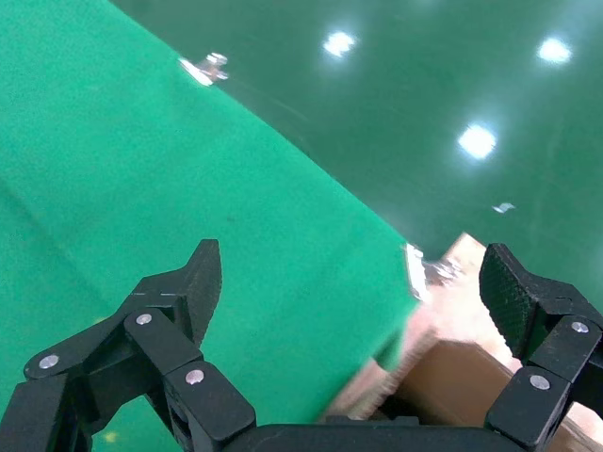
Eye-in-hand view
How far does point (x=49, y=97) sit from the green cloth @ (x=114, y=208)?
220mm.
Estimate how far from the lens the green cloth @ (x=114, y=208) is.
520mm.
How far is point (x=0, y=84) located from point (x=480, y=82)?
688mm.
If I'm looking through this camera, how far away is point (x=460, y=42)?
602mm.
